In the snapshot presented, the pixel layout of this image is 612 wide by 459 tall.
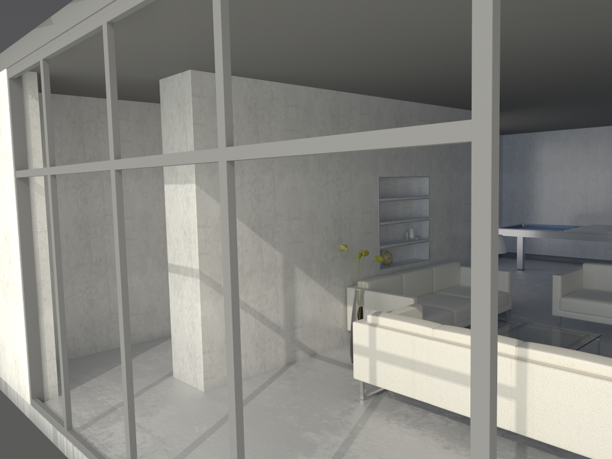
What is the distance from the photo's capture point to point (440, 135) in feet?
4.17

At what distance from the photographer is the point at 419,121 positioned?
19.7 feet

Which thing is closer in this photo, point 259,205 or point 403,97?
point 259,205

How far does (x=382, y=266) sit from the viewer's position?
588 cm

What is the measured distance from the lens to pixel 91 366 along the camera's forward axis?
487cm

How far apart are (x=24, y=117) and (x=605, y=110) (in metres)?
6.89

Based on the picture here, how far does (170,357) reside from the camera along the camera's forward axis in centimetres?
507

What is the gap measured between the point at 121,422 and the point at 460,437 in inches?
89.9

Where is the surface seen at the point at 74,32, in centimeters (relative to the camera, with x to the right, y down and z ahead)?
(-125, -106, 286)

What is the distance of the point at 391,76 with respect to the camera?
4.42 m

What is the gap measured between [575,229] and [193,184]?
604 cm

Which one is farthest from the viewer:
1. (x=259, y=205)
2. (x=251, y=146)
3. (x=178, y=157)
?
(x=259, y=205)

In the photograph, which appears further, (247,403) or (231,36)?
(247,403)

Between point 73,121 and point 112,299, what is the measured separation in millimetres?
1768

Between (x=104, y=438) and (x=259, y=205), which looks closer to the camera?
(x=104, y=438)

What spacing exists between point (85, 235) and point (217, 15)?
3799 millimetres

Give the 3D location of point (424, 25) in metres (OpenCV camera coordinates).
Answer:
(0.66, -1.15, 2.99)

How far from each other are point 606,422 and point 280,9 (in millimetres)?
2673

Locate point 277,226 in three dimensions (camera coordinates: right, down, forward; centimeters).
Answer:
(-25, -2, 465)

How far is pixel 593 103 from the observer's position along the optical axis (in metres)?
6.34

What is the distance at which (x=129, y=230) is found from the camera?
5.43 m

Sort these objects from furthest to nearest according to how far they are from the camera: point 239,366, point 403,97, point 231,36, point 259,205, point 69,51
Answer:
point 403,97
point 259,205
point 69,51
point 231,36
point 239,366

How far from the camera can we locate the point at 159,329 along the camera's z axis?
5712 mm
